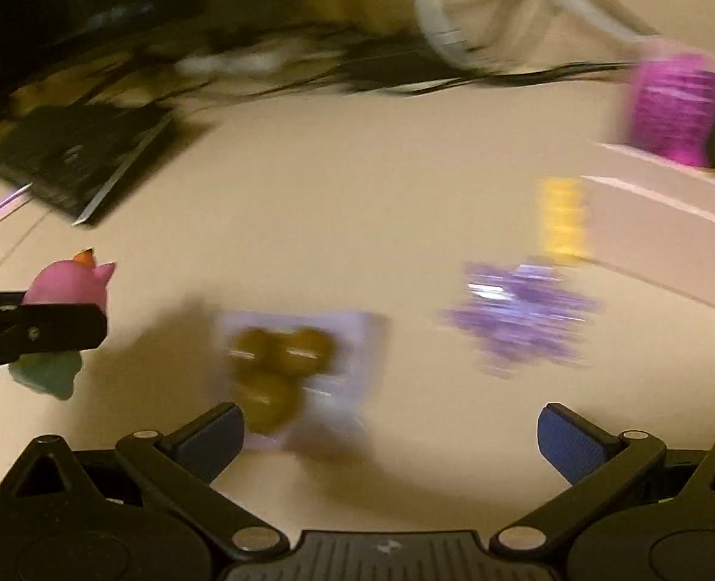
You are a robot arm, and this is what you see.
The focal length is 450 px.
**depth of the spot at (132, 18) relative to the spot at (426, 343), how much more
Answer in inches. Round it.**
around 7 inches

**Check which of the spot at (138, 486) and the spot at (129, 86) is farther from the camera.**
the spot at (129, 86)

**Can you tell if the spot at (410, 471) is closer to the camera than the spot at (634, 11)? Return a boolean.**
true

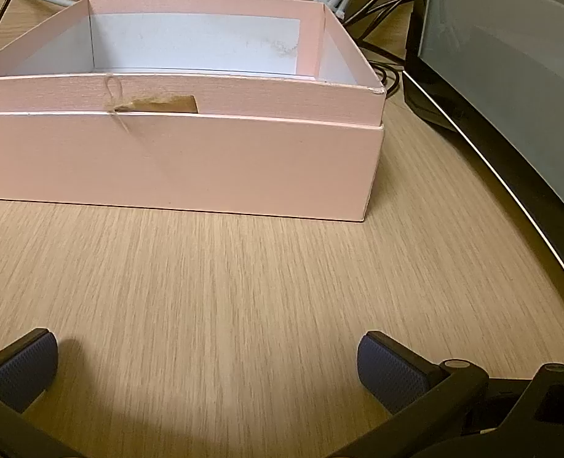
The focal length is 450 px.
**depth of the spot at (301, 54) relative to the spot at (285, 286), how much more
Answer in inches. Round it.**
around 7 inches

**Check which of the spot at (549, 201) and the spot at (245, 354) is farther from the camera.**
the spot at (549, 201)

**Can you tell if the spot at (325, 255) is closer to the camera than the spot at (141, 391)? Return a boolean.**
false

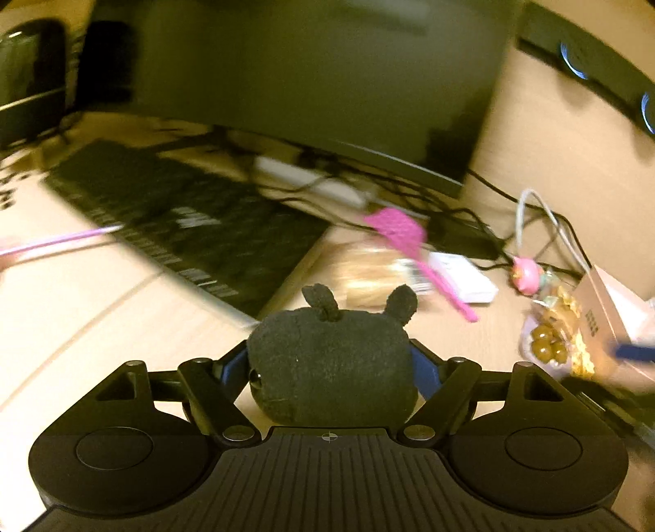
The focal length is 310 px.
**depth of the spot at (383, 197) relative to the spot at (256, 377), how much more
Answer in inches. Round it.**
around 13 inches

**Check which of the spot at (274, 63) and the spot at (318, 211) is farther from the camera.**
the spot at (318, 211)

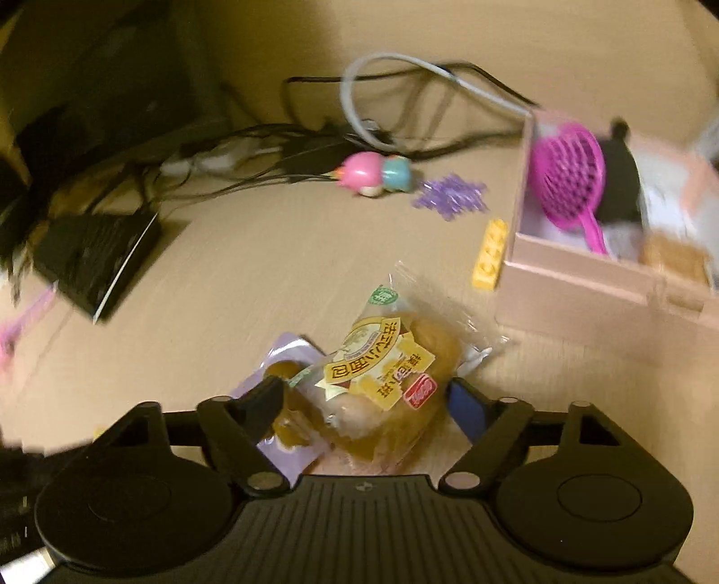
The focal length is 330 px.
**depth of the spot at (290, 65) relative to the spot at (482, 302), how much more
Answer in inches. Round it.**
around 5 inches

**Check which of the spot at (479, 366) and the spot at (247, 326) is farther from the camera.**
the spot at (247, 326)

